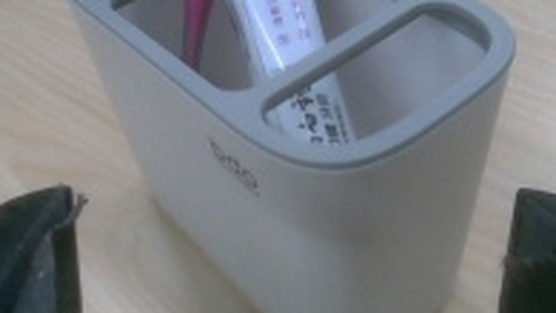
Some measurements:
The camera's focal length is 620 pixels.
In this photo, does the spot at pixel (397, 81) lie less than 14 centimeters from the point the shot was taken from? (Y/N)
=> N
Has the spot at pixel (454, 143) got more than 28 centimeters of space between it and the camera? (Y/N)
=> N
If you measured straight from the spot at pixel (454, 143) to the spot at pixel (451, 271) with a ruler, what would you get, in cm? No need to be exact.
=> Roughly 8 centimeters
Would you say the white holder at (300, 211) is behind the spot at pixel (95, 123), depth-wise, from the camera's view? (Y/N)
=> N
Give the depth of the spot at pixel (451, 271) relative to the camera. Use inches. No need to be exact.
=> Roughly 9 inches
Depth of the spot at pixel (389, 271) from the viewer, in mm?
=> Roughly 181 millimeters
